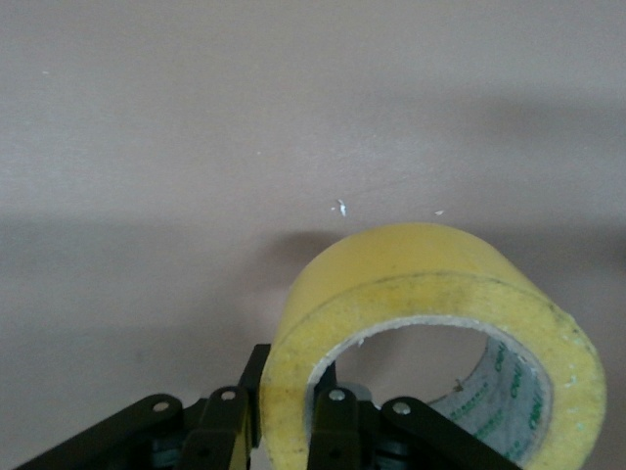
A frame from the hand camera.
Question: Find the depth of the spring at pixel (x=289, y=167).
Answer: No spring in view, so I can't say.

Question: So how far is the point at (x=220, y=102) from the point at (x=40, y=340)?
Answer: about 162 mm

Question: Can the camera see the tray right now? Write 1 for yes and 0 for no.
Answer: 0

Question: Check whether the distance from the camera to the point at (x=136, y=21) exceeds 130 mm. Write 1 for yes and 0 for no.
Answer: 1

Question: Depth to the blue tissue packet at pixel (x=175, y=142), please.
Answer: I can't spot any blue tissue packet.

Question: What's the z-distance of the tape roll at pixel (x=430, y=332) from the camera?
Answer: about 231 mm

